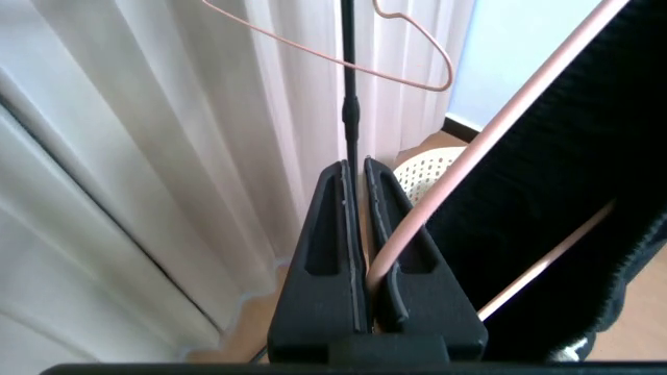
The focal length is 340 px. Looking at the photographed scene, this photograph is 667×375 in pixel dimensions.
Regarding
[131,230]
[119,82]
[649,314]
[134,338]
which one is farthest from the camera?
[649,314]

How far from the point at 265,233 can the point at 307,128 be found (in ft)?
1.29

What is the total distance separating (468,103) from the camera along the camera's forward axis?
64.08 inches

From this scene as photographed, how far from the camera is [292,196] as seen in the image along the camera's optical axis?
1099 mm

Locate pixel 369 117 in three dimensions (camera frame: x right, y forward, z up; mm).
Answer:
(137, 1223, 256)

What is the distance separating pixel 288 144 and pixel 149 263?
1.589 ft

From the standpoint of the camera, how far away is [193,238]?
0.94 m

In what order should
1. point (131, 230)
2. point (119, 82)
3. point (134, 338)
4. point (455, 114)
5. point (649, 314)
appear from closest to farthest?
point (119, 82), point (131, 230), point (134, 338), point (649, 314), point (455, 114)

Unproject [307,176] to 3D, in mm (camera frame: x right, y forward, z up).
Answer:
(-83, 1202, 41)

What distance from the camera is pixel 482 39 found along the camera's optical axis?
141.1cm

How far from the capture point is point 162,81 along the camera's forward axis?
24.20 inches

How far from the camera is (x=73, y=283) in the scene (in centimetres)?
72.1

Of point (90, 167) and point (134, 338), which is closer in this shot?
point (90, 167)

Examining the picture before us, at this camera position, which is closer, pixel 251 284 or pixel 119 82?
pixel 119 82

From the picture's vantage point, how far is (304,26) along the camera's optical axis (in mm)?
829

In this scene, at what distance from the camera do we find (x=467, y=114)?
166.6 cm

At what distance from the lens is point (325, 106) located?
3.354 feet

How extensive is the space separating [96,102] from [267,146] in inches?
16.13

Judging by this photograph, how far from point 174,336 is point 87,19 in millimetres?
933

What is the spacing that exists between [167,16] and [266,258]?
2.665ft

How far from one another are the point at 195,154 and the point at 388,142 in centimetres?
87.7

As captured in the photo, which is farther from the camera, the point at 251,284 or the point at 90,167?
the point at 251,284

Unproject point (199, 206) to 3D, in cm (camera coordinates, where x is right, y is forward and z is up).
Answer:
(-34.6, 88.6, -4.9)
